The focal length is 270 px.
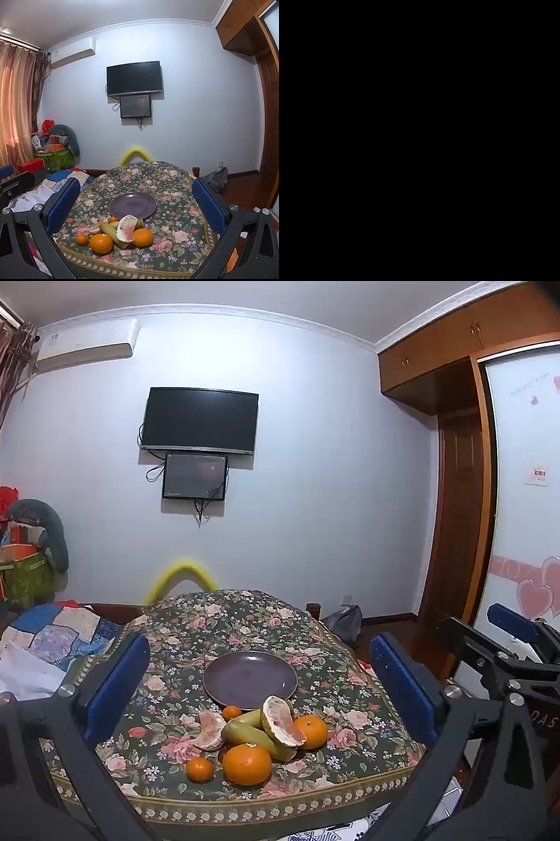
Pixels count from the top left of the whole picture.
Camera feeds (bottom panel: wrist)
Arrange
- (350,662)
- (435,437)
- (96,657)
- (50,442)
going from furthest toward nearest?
1. (435,437)
2. (50,442)
3. (350,662)
4. (96,657)

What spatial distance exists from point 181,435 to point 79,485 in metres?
0.771

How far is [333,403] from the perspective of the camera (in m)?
1.710

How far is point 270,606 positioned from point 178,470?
103.3cm

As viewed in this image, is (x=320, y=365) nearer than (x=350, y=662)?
No

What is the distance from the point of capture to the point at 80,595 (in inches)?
57.50

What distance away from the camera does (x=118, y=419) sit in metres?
1.309

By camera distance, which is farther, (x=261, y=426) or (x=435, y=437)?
(x=435, y=437)

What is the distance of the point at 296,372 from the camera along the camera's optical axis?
157.7 centimetres

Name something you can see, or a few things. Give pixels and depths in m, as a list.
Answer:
- floral cushion [234,626]: 0.821 m
- patchwork quilt [53,635]: 0.716 m
- TV [200,421]: 1.422 m
- dark purple plate [250,679]: 0.523 m

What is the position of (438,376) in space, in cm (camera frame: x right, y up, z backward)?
(112.1, 124.9, -123.6)

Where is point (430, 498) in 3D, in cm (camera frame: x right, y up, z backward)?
(142.9, 57.7, -216.6)

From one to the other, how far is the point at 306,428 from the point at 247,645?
1.550m

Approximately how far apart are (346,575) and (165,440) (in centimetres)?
162.5

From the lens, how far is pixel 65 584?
140.5 centimetres

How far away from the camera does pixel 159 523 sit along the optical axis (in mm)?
1553

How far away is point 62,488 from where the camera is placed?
1.277 m

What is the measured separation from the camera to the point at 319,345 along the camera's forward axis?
1.565 m
